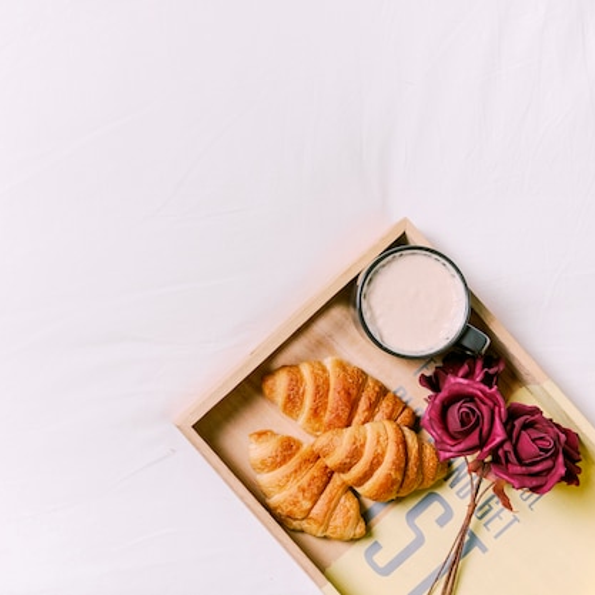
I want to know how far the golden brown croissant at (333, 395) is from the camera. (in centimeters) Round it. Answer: 91 centimeters
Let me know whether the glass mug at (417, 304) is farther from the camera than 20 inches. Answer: yes
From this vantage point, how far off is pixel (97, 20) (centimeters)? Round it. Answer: 93 centimeters
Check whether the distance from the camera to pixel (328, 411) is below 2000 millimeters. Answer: yes
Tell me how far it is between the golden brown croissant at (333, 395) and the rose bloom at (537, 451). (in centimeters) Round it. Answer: 15 centimeters
